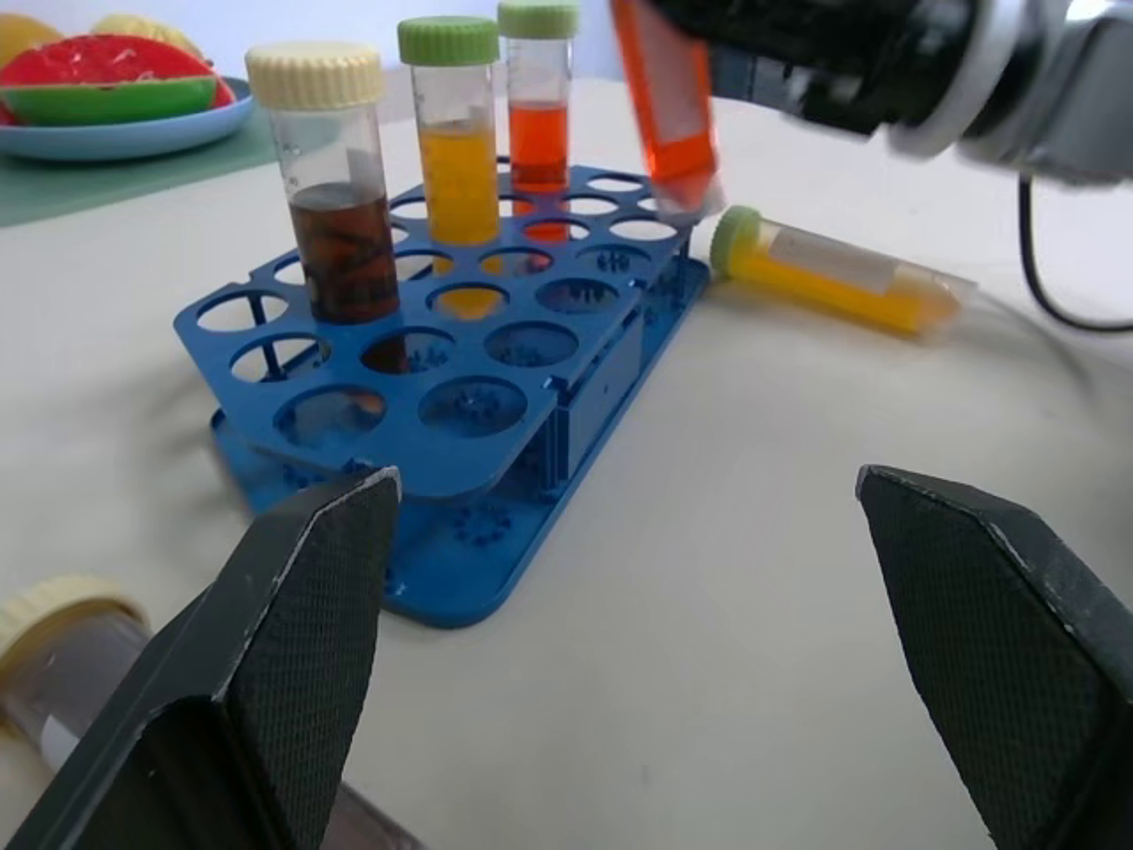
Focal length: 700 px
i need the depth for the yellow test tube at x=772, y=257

~32.8 centimeters

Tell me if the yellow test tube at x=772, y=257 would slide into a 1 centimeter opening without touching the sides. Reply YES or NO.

NO

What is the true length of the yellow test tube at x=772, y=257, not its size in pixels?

~11.3 centimeters

